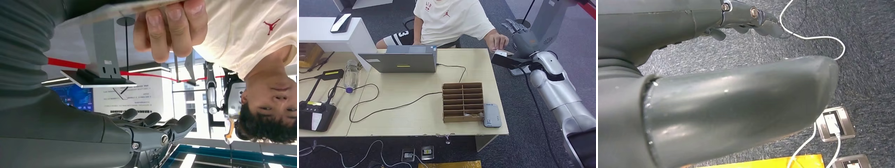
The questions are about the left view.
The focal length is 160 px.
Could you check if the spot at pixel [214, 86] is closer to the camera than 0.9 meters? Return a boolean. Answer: False
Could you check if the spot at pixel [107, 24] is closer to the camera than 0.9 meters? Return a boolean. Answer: False
